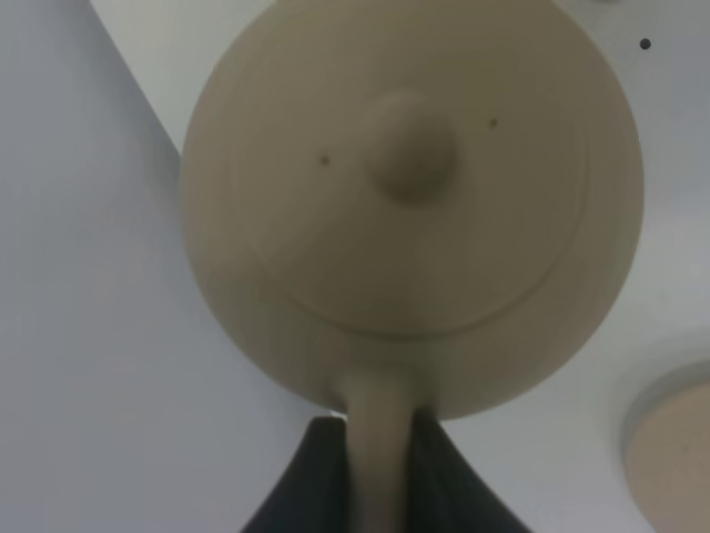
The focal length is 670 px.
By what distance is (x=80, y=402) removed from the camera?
282 millimetres

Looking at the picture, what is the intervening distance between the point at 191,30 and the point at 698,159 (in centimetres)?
17.6

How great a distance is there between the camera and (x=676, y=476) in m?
0.242

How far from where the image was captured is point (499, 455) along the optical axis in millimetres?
273

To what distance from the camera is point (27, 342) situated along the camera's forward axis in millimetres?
271

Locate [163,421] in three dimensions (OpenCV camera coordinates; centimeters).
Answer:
(-8.3, 6.8, 29.6)

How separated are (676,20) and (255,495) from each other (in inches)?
10.18

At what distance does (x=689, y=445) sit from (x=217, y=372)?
0.189 metres

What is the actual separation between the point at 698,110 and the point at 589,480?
0.478 ft

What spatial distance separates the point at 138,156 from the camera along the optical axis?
27.6 cm

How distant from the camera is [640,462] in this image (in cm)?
24.7

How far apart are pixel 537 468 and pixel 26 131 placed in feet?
0.785

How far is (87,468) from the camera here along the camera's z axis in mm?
287

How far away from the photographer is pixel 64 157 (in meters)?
0.268

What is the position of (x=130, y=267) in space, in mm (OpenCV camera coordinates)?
(-93, 1, 282)

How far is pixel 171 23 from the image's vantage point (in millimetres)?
250

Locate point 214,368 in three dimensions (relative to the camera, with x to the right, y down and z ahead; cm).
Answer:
(-6.2, 4.6, 30.1)

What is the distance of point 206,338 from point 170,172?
0.073m
